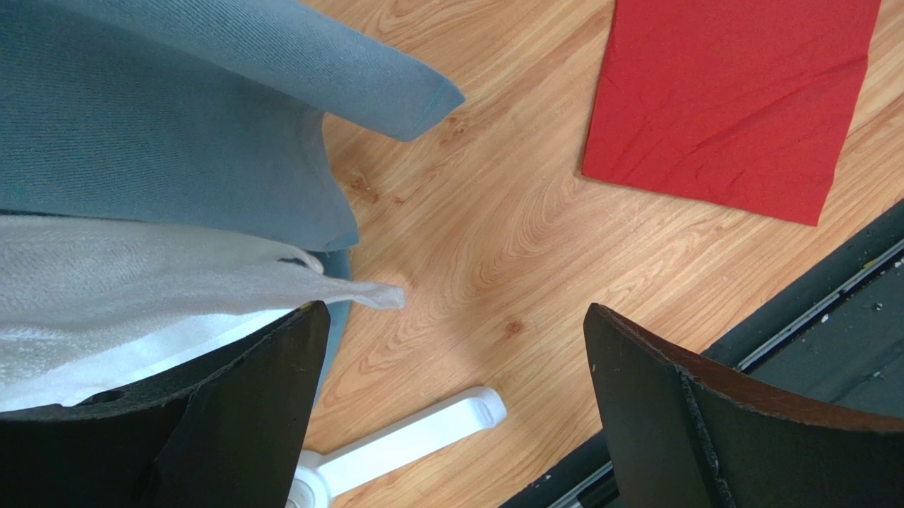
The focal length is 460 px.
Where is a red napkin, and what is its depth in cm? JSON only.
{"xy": [732, 75], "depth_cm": 36.1}
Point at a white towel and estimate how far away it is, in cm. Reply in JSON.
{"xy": [130, 295], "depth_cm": 12.8}
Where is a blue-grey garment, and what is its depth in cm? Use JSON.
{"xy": [167, 94], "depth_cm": 13.4}
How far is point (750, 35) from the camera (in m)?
0.359
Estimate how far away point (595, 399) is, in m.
0.387
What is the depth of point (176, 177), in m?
0.140
